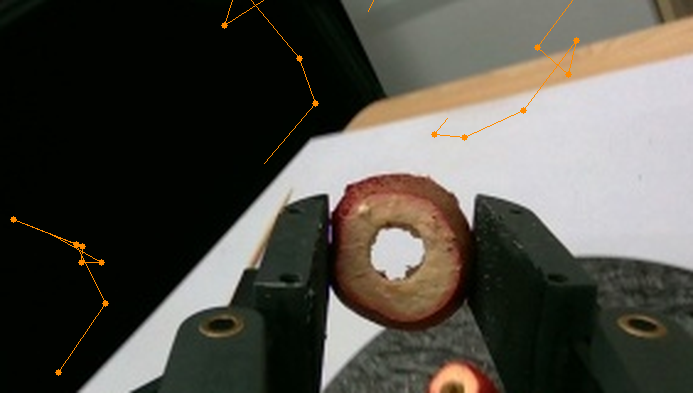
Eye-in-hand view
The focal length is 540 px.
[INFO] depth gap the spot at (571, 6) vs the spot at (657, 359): 1.370 metres
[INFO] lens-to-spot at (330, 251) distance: 0.107 metres
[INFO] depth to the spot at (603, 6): 1.393 metres
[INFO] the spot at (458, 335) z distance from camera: 0.236 metres
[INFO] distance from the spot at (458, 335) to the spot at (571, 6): 1.438 metres
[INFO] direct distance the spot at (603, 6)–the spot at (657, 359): 1.564 metres
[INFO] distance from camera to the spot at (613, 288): 0.204 metres
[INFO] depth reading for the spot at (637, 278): 0.199 metres
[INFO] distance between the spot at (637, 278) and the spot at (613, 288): 0.010 metres
